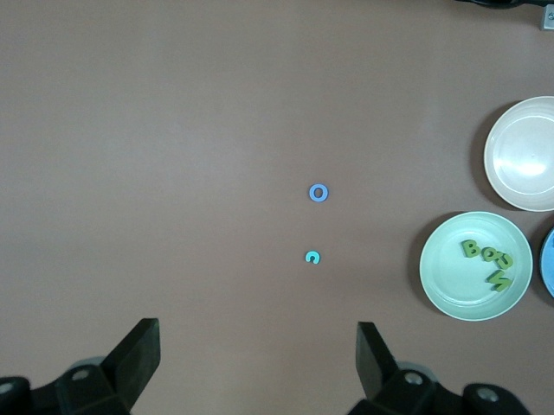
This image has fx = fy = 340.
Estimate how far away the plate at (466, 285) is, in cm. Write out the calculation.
Real size: about 19.4 cm
Opposite edges: (420, 266), (531, 266)
Apparent size = 531 - 420 = 111 px
Depth = focal length * real size / apparent size = 340 * 19.4 / 111 = 59.4 cm
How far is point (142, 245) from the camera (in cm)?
63.2
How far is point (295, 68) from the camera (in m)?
0.601
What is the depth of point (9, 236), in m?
0.638
